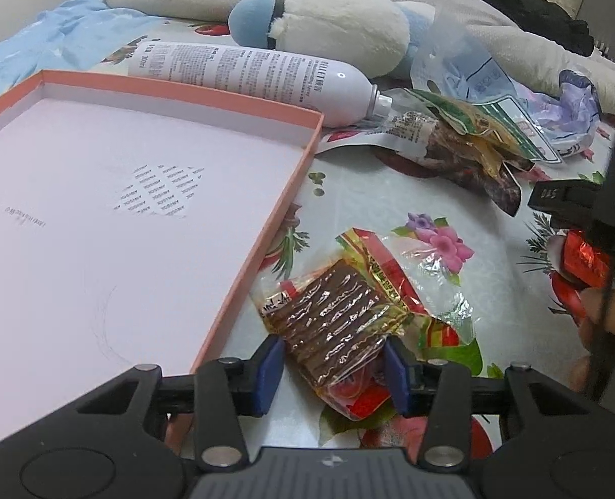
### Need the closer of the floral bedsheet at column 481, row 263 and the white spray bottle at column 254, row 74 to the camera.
floral bedsheet

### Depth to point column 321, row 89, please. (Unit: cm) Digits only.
27.9

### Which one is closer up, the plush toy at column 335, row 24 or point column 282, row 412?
point column 282, row 412

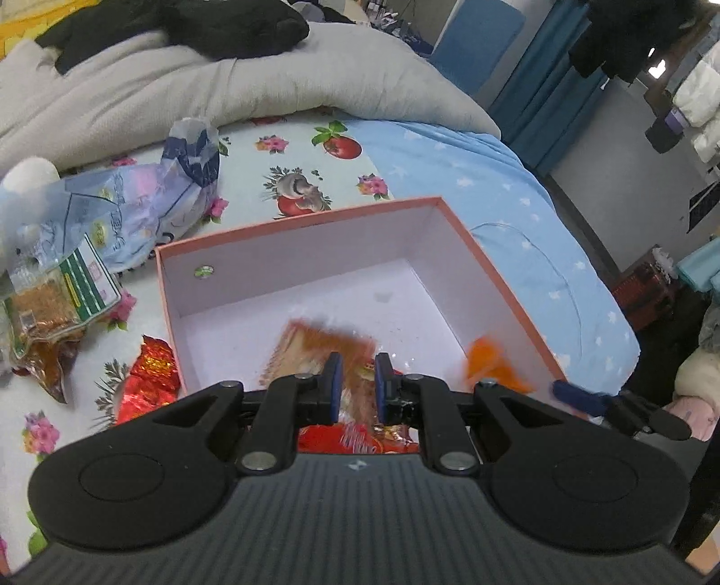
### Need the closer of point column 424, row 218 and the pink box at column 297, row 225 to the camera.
pink box at column 297, row 225

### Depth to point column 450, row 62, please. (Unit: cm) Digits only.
139.6

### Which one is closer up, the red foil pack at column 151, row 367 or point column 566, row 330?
red foil pack at column 151, row 367

